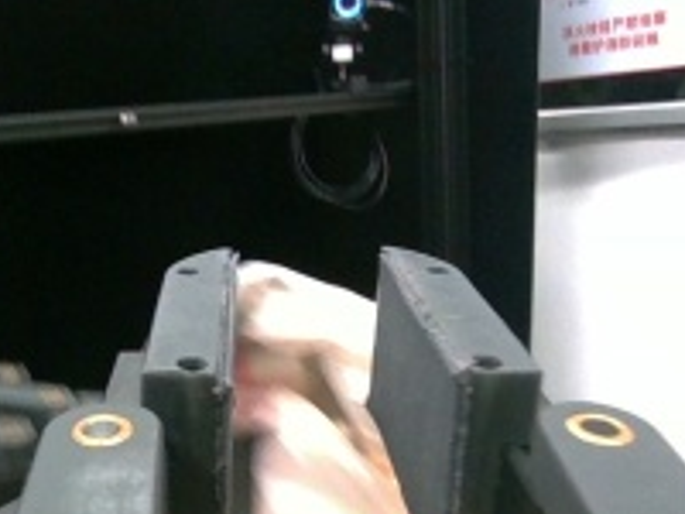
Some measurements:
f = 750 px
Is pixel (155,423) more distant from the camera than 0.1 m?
No.

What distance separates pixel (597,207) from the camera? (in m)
Around 1.72 m.

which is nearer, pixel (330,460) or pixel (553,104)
Pixel (330,460) sits closer.

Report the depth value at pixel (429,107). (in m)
It's 1.60 m away.

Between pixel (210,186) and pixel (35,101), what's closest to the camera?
Pixel (35,101).

